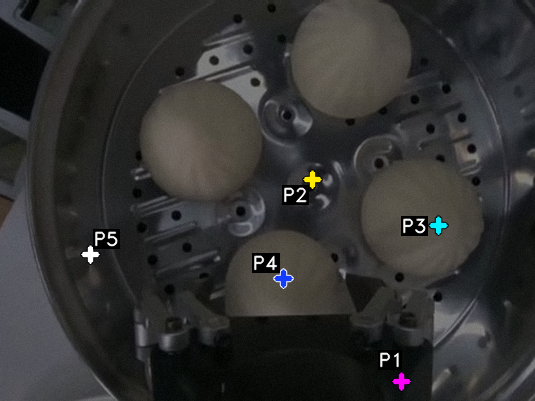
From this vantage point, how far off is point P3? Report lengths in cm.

Approx. 20.7 centimetres.

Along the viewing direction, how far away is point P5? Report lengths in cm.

Approx. 21.3 centimetres.

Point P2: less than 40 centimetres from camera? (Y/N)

Y.

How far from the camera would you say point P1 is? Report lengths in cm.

Approx. 13.0 centimetres.

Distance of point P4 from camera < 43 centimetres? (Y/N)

Y.

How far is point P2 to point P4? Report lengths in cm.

Approx. 7.0 centimetres.

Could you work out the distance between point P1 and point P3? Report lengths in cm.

Approx. 10.5 centimetres.

